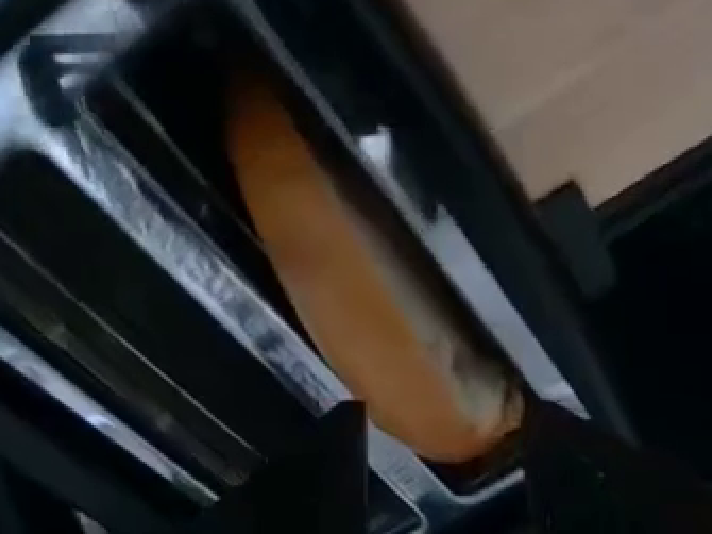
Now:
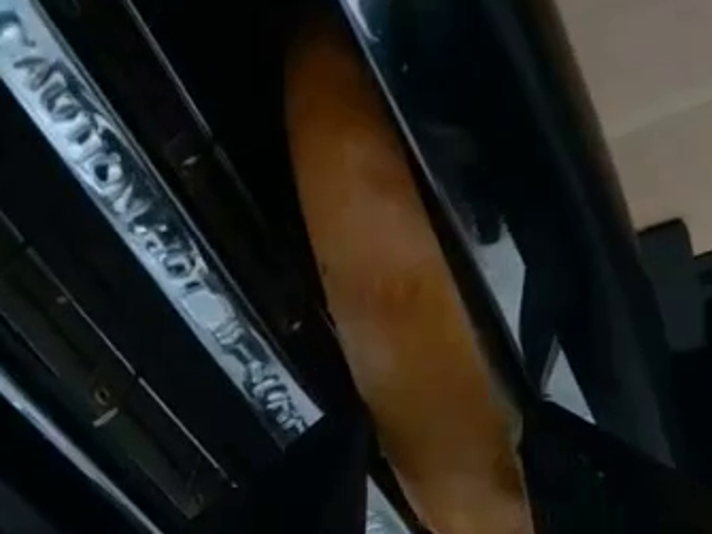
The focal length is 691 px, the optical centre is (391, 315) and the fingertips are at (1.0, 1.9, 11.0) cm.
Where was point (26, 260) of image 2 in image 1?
[80, 312]
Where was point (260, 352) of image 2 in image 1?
[284, 342]
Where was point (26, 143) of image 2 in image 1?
[86, 217]
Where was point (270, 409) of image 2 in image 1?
[305, 388]
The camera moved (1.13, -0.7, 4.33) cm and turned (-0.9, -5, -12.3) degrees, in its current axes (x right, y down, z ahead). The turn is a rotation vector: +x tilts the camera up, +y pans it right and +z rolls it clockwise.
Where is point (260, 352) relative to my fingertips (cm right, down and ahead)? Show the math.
In image 1: (284, 342)
Lens distortion: small
Corrected for the turn = (284, 342) rotated by (0.9, 5, 12.3) degrees = (343, 314)
Shift in x = 343 - 260 = 83 px
Pixels from centre = 343 - 391 = -48 px
Depth = (focal length * move right - pixels from centre * move ahead) / shift = (691 * 1.13 - (-48) * 4.33) / 83 = (780.83 - (-207.84)) / 83 = 988.67 / 83 = 11.9 cm
Right of the camera = (x - centre x) * depth / focal length = (260 - 391) * 11.9 / 691 = -2.3 cm
Down from the camera = (y - centre y) * depth / focal length = (352 - 315) * 11.9 / 691 = 0.6 cm
From the fingertips = (right, down, depth) - fingertips = (-2.3, 0.6, 11.9) - (1.0, 1.9, 11.0) = (-3.3, -1.3, 0.9) cm
Between the fingers? maybe
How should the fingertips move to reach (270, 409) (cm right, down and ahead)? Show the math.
In image 1: (305, 388)
Lens distortion: small
Corrected for the turn = (305, 388) rotated by (0.9, 5, 12.3) degrees = (353, 363)
Shift in x = 353 - 270 = 83 px
Pixels from centre = 353 - 391 = -38 px
Depth = (focal length * move right - pixels from centre * move ahead) / shift = (691 * 1.13 - (-38) * 4.33) / 83 = (780.83 - (-164.54)) / 83 = 945.37 / 83 = 11.4 cm
Right of the camera = (x - centre x) * depth / focal length = (270 - 391) * 11.4 / 691 = -2.0 cm
Down from the camera = (y - centre y) * depth / focal length = (409 - 315) * 11.4 / 691 = 1.6 cm
From the fingertips = (right, down, depth) - fingertips = (-2.0, 1.6, 11.4) - (1.0, 1.9, 11.0) = (-3.0, -0.3, 0.4) cm
Between the fingers? maybe
